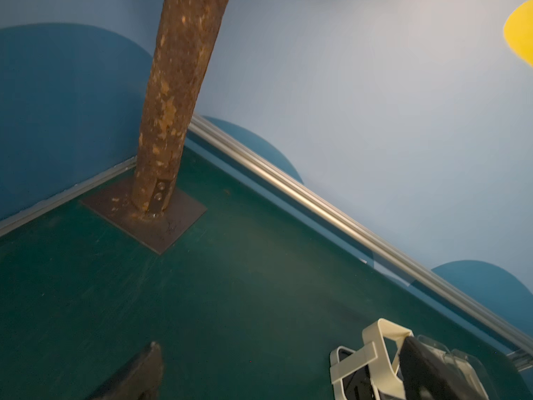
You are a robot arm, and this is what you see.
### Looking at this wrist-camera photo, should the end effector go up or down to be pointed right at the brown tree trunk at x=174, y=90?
up

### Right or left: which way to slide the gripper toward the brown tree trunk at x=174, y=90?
left

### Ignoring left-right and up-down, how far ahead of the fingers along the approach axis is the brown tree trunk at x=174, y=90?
221 mm

